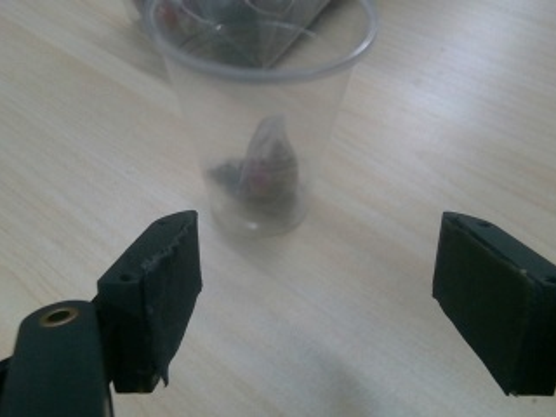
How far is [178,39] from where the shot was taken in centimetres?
24.2

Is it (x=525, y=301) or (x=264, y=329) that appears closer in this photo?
(x=525, y=301)

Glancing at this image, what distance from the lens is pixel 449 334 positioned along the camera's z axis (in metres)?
0.16

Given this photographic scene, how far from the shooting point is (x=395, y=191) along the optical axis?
7.80 inches

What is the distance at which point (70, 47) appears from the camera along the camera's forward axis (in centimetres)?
25.8

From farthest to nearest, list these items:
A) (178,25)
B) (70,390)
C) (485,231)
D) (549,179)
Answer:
(178,25) → (549,179) → (485,231) → (70,390)

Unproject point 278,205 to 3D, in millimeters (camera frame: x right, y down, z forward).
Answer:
(0, -1, 176)

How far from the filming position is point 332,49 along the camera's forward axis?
27.3 cm

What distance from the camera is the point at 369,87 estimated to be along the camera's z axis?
250mm

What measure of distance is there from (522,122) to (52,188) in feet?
0.91

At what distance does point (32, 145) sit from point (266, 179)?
0.14m

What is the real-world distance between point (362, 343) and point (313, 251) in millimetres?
45

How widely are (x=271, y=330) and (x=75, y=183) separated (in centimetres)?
12.3

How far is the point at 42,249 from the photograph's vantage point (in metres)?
0.17

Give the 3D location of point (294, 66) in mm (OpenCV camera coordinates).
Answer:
(11, -96, 256)

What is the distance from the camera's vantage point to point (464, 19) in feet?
1.02

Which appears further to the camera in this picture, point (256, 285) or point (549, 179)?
point (549, 179)

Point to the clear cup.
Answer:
(263,112)
